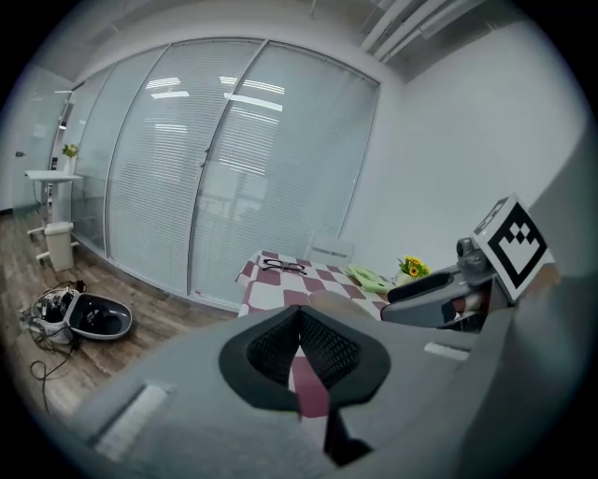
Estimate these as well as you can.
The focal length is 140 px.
Prompt: What distance separates the tabletop at 266,282 from the camera? Round it. Don't use digits.
Response: thirteen inches

Prompt: What is the distance between the camera and pixel 384,128? Round it. Don't use digits.
Response: thirty-five inches

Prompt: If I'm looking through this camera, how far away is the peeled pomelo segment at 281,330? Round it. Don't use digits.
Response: peeled pomelo segment not found

Prompt: Please report the distance between the lens and pixel 181,305. Round it. Don't use digits.
Response: thirty-five inches

